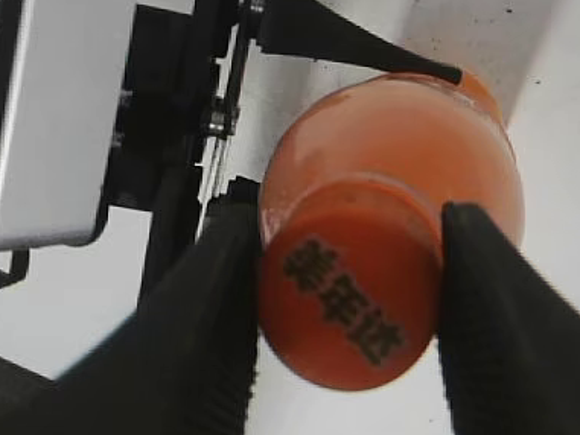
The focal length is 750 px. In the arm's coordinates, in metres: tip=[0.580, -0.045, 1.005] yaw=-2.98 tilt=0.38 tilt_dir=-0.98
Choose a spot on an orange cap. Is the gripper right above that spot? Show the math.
Orange cap: pixel (349, 295)
Going straight down, the gripper lands at: (352, 264)
Gap right in the image: about 0.002 m
Gap up in the image: about -0.002 m
Image right, in the arm's axes = (cos(yaw), sin(yaw)) = (cos(-2.98), sin(-2.98)) = (-0.987, -0.161)
Image up, in the arm's axes = (-sin(yaw), cos(yaw)) = (0.161, -0.987)
Move = gap right * image right + gap up * image up = 0.002 * (-0.987, -0.161) + (-0.002) * (0.161, -0.987) = (-0.002, 0.002) m
Target = tip + move = (0.580, -0.045) + (-0.002, 0.002) = (0.578, -0.043) m
Length of the move = sqrt((-0.002)^2 + 0.002^2) = 0.003 m
Lined up (within 0.02 m)? 0.003 < 0.02, so yes
